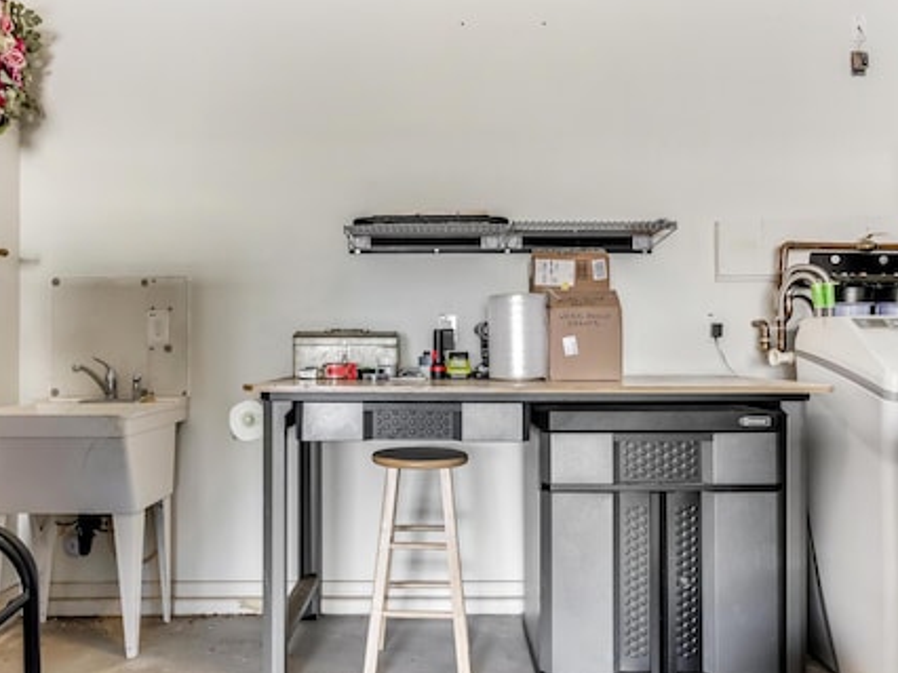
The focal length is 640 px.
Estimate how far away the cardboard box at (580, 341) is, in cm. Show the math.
Edges: (584, 290), (584, 382)
Real span ≈ 34.9 cm
Span in the image = 382 − 290 = 92 px
Depth = focal length × real span / span in the image = 640 × 34.9 / 92 = 242.8 cm
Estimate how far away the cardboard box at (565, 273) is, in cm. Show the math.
Edges: (529, 271), (610, 270)
Real span ≈ 32.5 cm
Span in the image = √((610 − 529)² + (271 − 270)²) = 81 px
Depth = focal length × real span / span in the image = 640 × 32.5 / 81 = 256.8 cm
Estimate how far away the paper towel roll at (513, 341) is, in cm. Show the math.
Edges: (517, 292), (517, 381)
Real span ≈ 33.8 cm
Span in the image = 381 − 292 = 89 px
Depth = focal length × real span / span in the image = 640 × 33.8 / 89 = 243.1 cm
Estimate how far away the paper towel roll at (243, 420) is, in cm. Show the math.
Edges: (246, 399), (246, 442)
Real span ≈ 15.8 cm
Span in the image = 442 − 399 = 43 px
Depth = focal length × real span / span in the image = 640 × 15.8 / 43 = 235.2 cm
